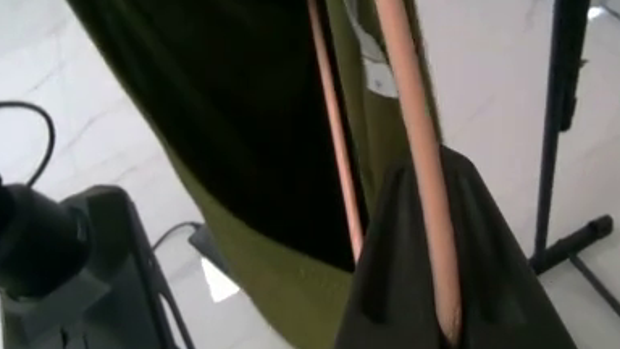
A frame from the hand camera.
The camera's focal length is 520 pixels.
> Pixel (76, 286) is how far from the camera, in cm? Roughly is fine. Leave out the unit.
49
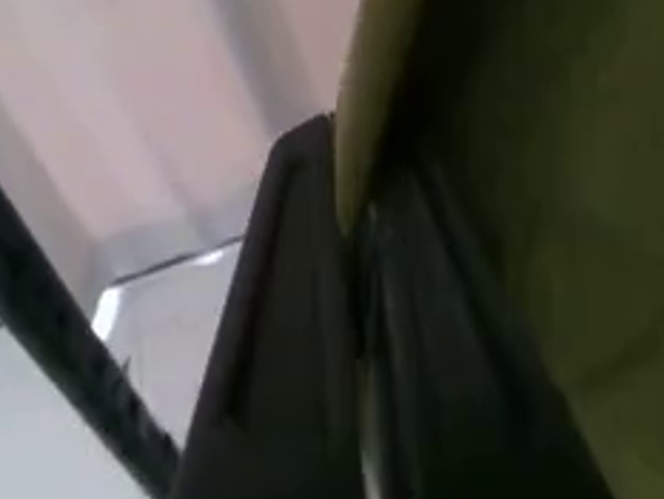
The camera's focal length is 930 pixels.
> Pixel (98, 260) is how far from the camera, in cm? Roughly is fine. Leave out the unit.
143
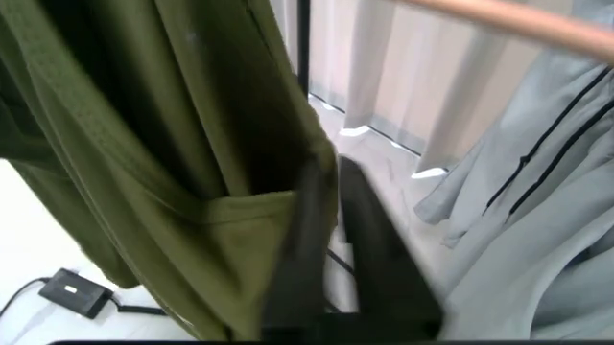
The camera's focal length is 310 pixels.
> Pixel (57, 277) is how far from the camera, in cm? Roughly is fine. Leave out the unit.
102
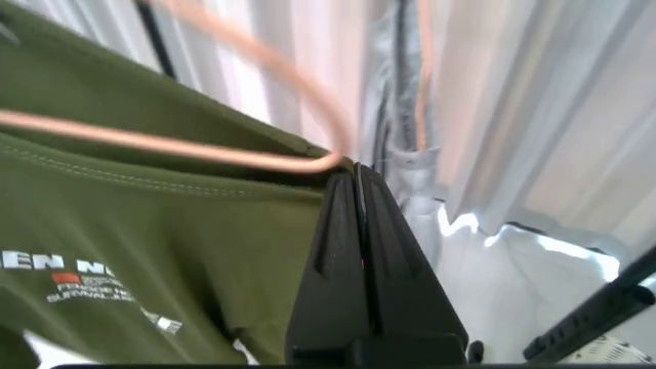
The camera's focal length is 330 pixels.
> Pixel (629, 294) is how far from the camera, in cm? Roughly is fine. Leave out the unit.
39
